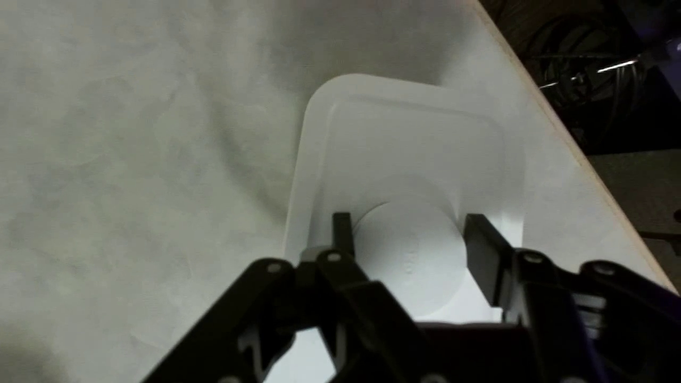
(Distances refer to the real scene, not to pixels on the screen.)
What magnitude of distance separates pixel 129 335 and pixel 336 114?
0.929ft

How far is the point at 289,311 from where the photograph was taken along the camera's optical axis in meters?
0.115

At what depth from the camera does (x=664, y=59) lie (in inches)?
15.17

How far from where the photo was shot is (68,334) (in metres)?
0.326

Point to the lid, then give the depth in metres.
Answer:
(409, 133), 0.177 metres

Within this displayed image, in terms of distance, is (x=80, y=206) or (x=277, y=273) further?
(x=80, y=206)

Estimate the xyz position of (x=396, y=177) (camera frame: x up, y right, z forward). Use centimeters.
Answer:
(0.7, 2.5, 17.6)

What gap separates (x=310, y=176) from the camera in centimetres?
17.6

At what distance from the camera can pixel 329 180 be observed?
176mm

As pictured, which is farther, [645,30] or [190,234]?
[645,30]

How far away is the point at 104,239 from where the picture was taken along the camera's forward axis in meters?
0.327

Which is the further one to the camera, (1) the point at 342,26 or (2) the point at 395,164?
(1) the point at 342,26

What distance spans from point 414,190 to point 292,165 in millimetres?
182

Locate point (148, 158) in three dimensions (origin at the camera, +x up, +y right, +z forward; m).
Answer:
(0.030, -0.163, 0.329)

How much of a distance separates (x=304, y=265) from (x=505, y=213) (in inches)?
4.40

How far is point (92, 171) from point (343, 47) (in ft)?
0.777

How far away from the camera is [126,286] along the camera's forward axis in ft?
1.080

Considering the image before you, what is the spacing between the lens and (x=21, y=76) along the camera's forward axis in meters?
0.319
